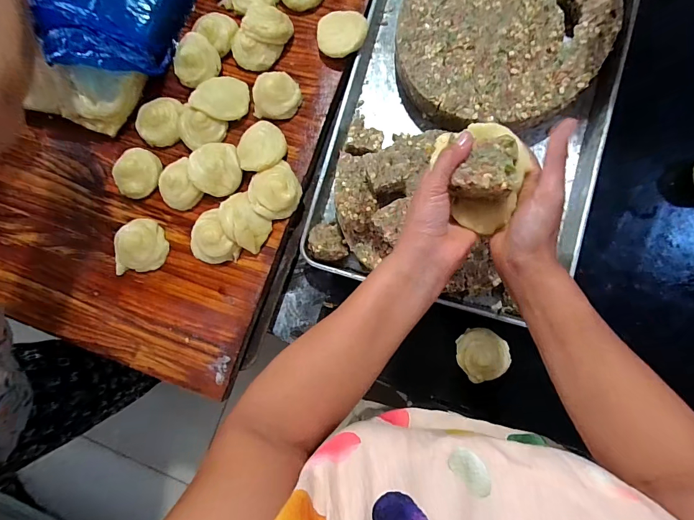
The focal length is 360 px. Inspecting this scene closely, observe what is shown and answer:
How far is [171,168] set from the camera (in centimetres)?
58.5

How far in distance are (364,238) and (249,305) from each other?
0.214 meters

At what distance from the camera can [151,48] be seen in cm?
61.1

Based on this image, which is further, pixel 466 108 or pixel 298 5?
pixel 298 5

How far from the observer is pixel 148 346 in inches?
23.13

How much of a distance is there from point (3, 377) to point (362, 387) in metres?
0.536

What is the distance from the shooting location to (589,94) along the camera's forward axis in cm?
59.4

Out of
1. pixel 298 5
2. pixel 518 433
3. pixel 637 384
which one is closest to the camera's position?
pixel 637 384

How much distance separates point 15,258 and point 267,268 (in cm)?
44.7

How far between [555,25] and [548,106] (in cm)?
13.2

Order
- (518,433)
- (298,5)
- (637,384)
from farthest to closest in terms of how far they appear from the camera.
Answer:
(298,5) > (518,433) > (637,384)

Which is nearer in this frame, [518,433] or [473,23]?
[518,433]

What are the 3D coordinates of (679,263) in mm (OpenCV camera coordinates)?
(518, 5, 563)

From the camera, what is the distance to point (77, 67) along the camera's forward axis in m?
0.558

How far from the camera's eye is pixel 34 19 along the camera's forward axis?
1.749 ft

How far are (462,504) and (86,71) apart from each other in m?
0.732

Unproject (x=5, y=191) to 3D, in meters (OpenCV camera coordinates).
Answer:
(-0.616, -0.124, 0.652)

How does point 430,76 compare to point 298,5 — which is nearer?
point 430,76

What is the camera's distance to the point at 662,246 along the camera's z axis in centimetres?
57.0

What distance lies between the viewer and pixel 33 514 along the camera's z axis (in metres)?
1.413

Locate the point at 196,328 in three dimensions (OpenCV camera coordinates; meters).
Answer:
(-0.243, 0.111, 0.581)

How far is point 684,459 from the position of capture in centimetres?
26.1

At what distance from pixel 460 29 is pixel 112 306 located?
71.9 centimetres
